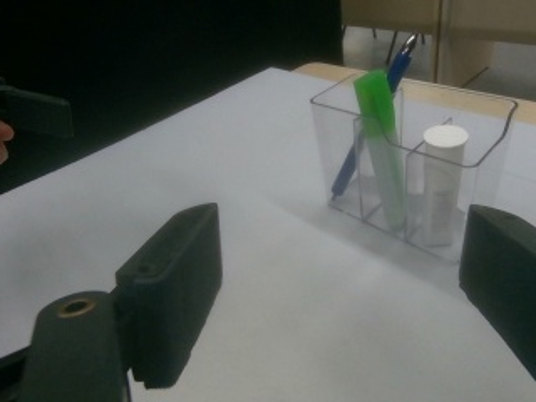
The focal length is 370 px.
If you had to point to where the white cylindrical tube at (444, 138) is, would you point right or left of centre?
right

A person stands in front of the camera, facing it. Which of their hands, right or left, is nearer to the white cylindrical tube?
left

